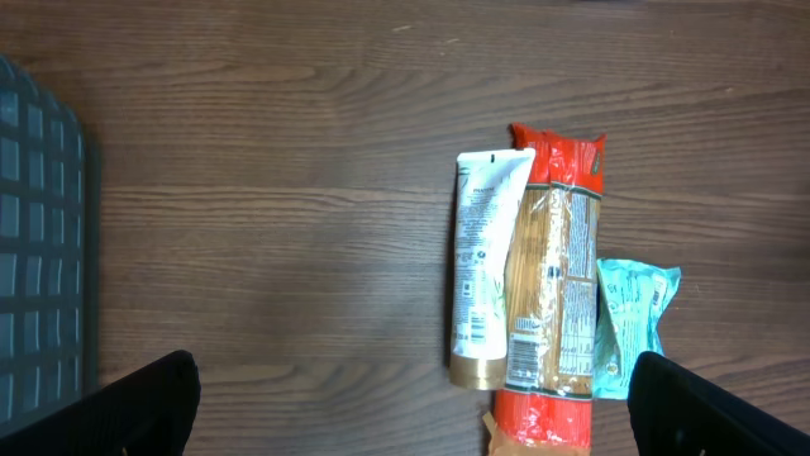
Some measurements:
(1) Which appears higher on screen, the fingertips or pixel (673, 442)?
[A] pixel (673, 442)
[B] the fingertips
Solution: B
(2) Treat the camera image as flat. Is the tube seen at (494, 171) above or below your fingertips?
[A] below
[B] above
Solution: B
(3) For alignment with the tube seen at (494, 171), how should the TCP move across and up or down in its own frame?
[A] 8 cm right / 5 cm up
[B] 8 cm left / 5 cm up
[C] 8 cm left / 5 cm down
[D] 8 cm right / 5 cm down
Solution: D
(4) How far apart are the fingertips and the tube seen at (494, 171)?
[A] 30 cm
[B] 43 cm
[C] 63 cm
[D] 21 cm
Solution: A
